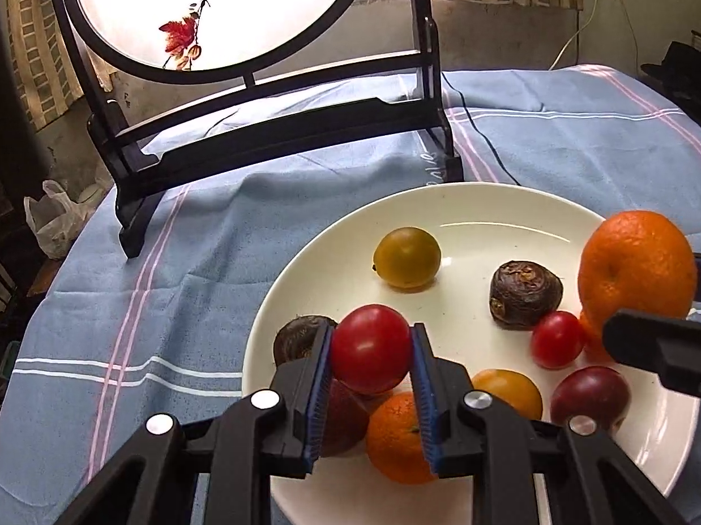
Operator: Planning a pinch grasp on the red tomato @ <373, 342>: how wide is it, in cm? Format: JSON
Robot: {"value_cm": 2.6}
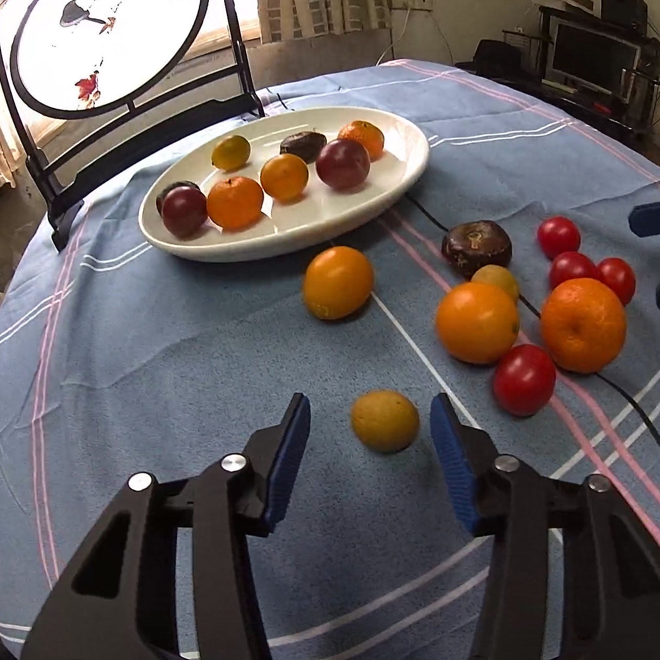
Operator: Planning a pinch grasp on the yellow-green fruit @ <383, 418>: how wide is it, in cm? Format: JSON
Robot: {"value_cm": 2.6}
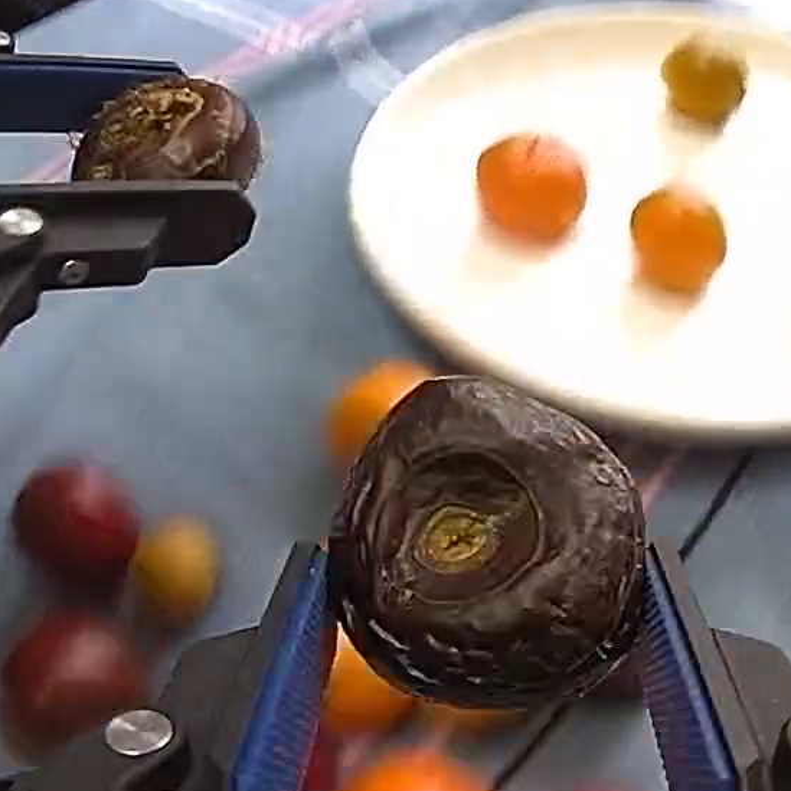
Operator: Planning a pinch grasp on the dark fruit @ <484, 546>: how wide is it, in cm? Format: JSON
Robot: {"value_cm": 4.1}
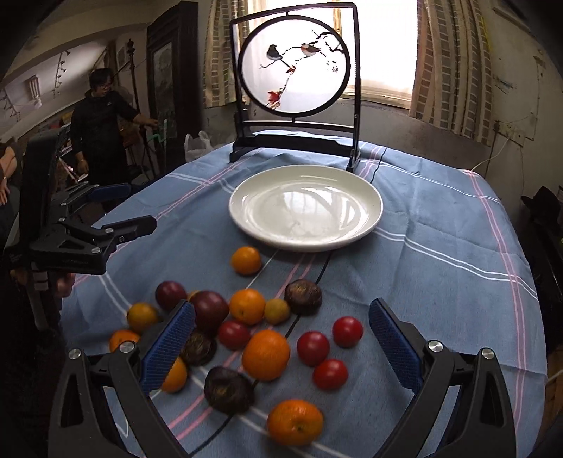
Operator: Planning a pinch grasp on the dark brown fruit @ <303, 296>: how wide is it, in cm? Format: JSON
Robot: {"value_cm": 3.9}
